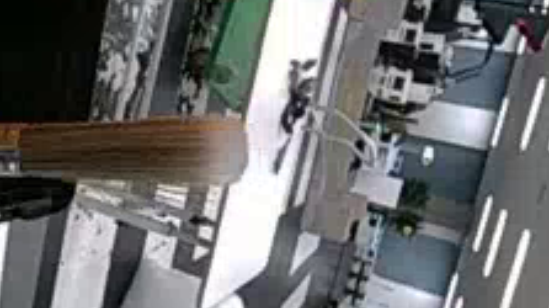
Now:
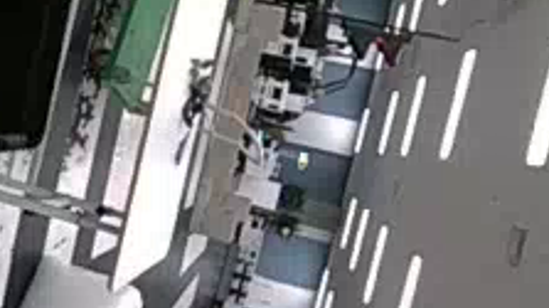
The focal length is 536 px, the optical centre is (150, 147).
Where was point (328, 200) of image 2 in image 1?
[458, 198]
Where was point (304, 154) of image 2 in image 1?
[428, 148]
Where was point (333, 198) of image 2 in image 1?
[464, 195]
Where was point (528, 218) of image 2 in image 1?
out of view
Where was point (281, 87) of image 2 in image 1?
[404, 76]
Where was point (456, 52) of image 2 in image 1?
out of view
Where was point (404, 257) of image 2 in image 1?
out of view
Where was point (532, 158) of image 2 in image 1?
out of view
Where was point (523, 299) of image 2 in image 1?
out of view
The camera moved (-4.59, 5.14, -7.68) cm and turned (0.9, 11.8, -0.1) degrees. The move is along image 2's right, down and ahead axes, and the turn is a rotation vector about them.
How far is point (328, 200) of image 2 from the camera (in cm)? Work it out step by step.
Same point in image 1: (458, 198)
Lens distortion: small
Without the rotation = (458, 198) rotated by (-0.9, -11.8, 0.1) degrees = (325, 202)
Parallax in x = 325 - 328 = -3 px, too small to triangulate
Estimated depth ~ 1276.3 cm
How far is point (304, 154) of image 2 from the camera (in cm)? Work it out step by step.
Same point in image 1: (428, 148)
Lens distortion: small
Without the rotation = (428, 148) rotated by (-0.9, -11.8, 0.1) degrees = (300, 156)
Parallax in x = 300 - 304 = -4 px, too small to triangulate
Estimated depth ~ 1283.1 cm
